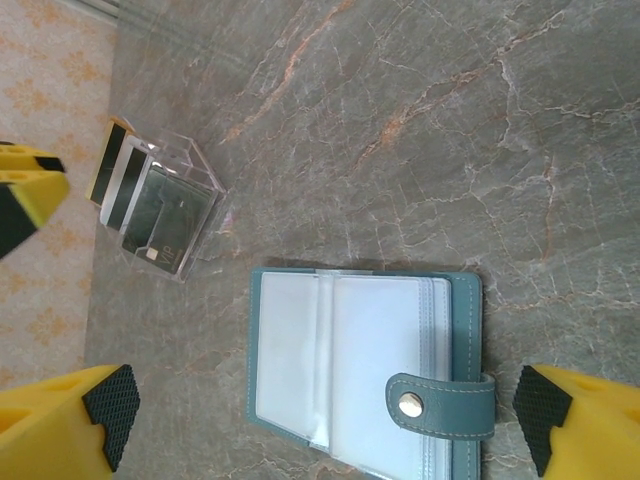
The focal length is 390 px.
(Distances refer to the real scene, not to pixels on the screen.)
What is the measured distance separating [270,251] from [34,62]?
0.596 meters

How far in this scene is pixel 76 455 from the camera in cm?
7.2

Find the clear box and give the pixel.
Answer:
(164, 211)

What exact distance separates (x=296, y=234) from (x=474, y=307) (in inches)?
5.07

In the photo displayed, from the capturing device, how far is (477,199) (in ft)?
0.571

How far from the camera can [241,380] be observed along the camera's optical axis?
288 millimetres

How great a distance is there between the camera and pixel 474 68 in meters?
0.181

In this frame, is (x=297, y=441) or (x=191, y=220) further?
(x=191, y=220)

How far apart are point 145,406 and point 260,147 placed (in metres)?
0.300

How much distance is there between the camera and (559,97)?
15.4 cm

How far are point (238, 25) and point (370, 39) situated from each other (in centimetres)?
16.7

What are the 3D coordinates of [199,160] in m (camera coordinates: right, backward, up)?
(-0.113, -0.353, 0.069)

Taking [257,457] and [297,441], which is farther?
[257,457]

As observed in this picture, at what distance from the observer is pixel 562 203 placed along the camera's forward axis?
0.150 metres

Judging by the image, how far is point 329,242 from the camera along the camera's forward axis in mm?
237

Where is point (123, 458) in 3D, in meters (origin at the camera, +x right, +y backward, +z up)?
(-0.226, -0.435, -0.249)

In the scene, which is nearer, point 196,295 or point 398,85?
point 398,85

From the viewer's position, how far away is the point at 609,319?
136 mm
